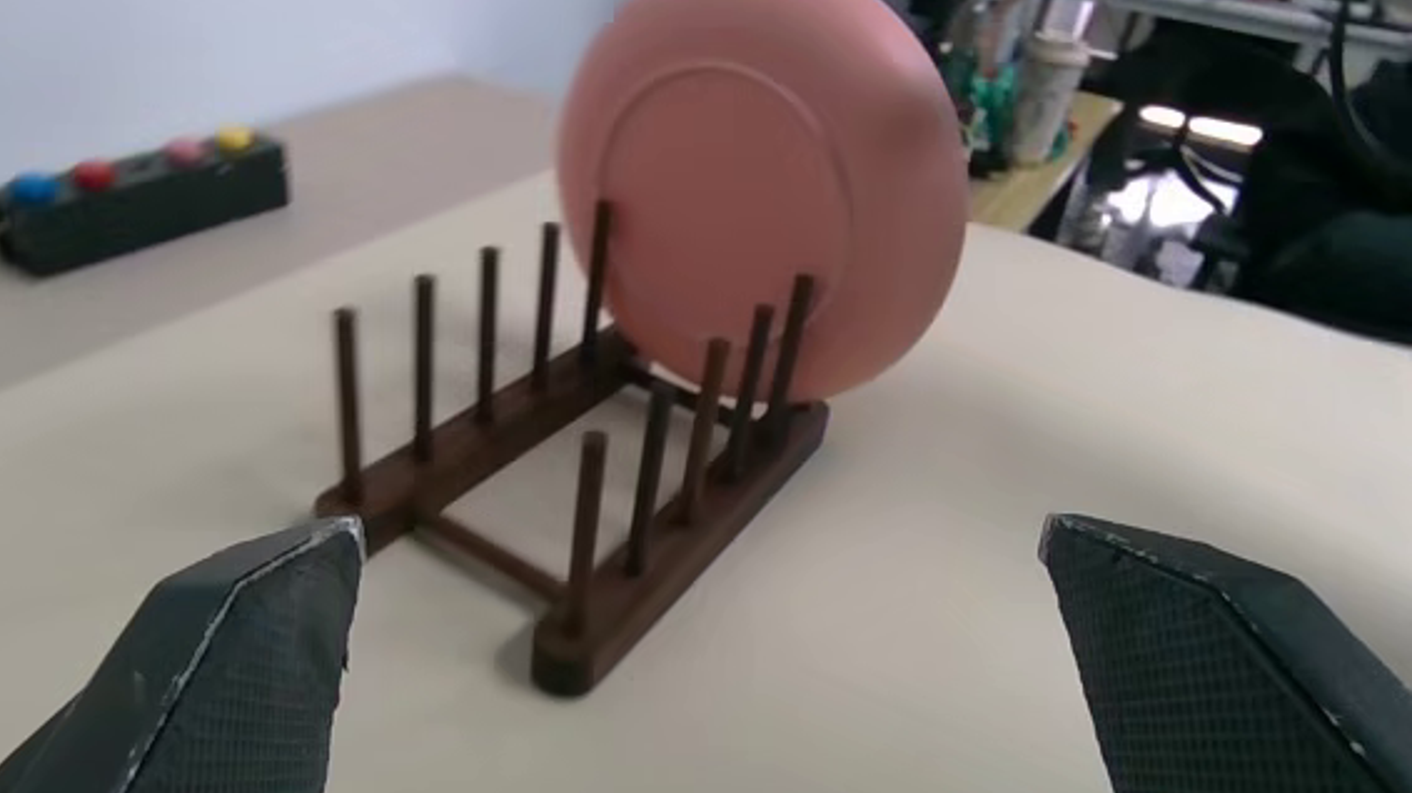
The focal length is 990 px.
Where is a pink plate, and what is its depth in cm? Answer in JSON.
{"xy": [759, 123], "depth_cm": 37.8}
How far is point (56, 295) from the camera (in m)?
0.52
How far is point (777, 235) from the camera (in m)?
0.39
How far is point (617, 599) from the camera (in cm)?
33.5
